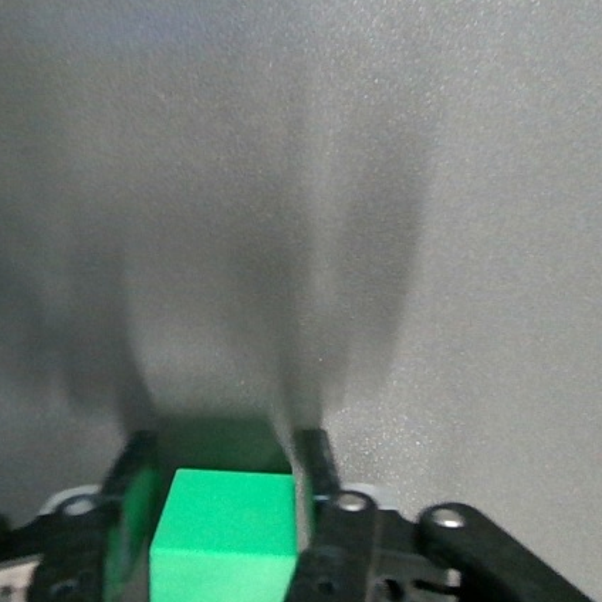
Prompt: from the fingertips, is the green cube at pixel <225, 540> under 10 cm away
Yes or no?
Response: yes

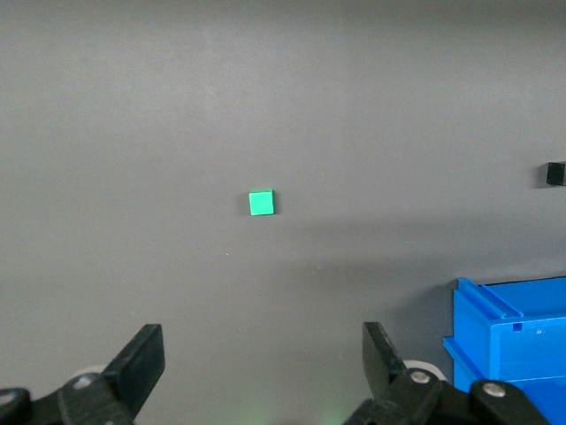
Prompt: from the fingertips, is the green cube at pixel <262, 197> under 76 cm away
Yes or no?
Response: yes

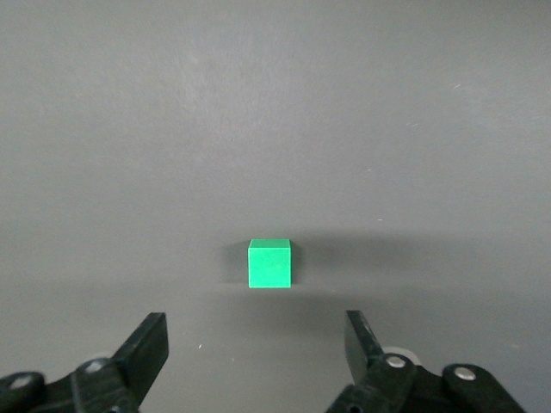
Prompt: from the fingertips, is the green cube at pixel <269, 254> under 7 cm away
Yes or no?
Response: no

